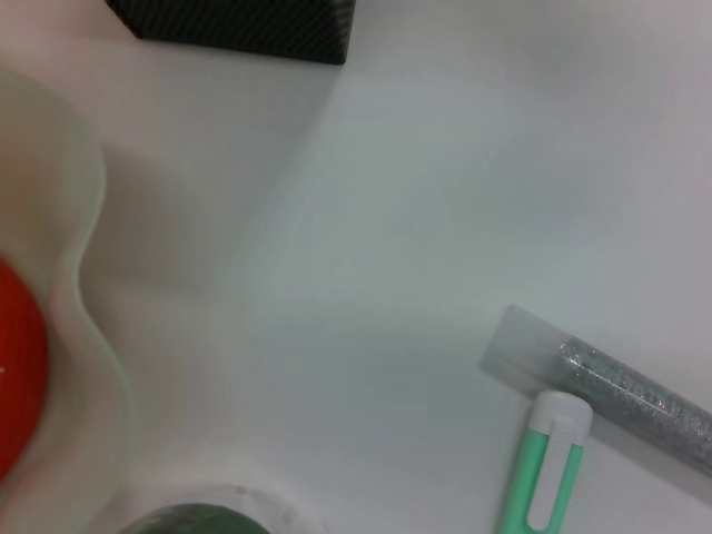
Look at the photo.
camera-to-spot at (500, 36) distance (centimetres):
21.7
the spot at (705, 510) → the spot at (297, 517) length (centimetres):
11.7
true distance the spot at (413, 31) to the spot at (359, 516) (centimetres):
15.2
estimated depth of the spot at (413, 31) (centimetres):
21.9
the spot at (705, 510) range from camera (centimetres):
19.5
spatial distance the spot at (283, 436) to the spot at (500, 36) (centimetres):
14.3
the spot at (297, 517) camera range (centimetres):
20.4
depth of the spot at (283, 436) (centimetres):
20.7
